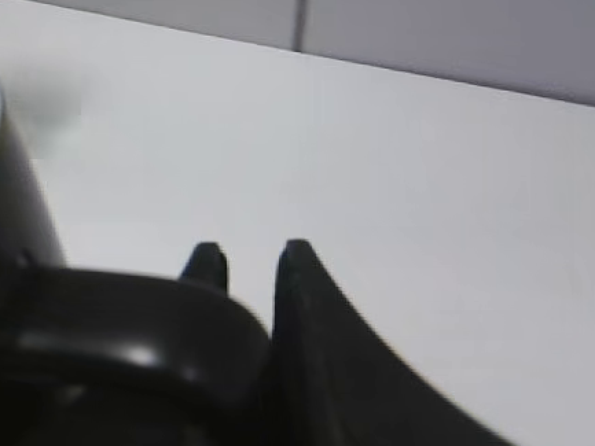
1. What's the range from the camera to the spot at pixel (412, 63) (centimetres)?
It's roughly 35 centimetres from the lens.
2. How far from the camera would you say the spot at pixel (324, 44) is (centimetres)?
Depth: 35 centimetres.
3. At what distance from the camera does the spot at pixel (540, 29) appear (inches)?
Estimated at 13 inches.
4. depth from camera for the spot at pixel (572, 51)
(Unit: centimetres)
33 centimetres or so.
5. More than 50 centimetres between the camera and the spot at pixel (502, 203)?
No
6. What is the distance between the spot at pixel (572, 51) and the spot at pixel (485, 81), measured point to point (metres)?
Estimated: 0.04 metres.
